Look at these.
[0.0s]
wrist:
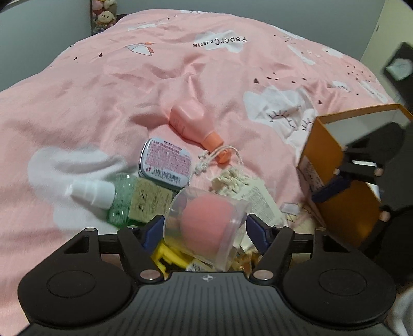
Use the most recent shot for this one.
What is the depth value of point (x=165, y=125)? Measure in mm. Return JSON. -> {"value_mm": 259}
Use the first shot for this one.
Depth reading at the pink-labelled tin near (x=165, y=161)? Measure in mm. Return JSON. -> {"value_mm": 201}
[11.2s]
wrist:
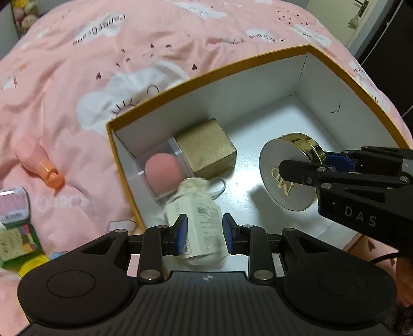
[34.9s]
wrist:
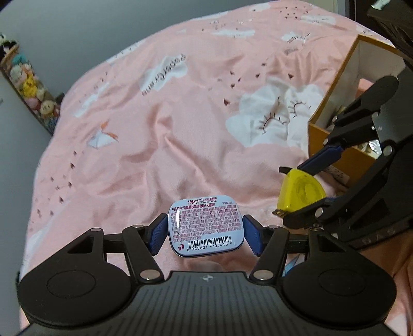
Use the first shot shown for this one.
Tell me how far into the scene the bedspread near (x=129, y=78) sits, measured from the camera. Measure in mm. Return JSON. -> {"value_mm": 256}
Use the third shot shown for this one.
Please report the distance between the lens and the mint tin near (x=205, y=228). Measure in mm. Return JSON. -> {"value_mm": 142}
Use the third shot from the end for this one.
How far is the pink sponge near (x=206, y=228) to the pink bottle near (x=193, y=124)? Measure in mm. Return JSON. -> {"value_mm": 160}
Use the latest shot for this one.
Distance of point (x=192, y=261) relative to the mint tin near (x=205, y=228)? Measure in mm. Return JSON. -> {"value_mm": 75}
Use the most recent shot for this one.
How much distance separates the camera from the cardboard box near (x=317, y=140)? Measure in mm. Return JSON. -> {"value_mm": 224}
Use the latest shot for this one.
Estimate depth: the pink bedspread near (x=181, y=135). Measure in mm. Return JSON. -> {"value_mm": 321}
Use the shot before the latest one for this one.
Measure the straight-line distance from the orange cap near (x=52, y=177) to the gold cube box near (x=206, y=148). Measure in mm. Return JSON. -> {"value_mm": 220}
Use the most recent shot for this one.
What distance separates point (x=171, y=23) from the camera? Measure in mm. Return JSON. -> {"value_mm": 1521}
